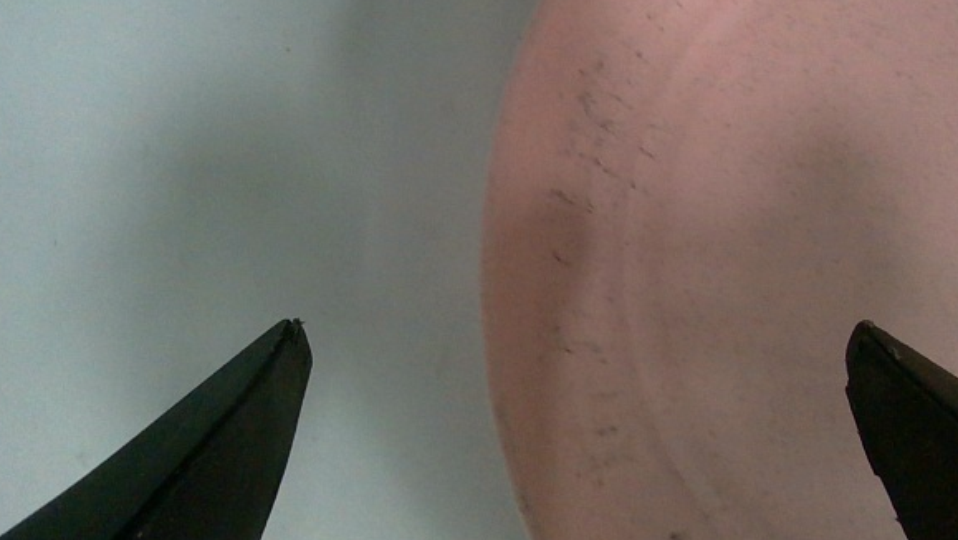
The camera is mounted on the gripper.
What is the lateral distance, with direction, from the gripper tips to the pink plate at [763, 148]? (in cm) Return JSON. Count right as positive.
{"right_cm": 5.3}

How far ahead of the fingertips, along the approach axis, is the pink plate at [763, 148]? (in cm) Return JSON.
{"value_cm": 6.2}

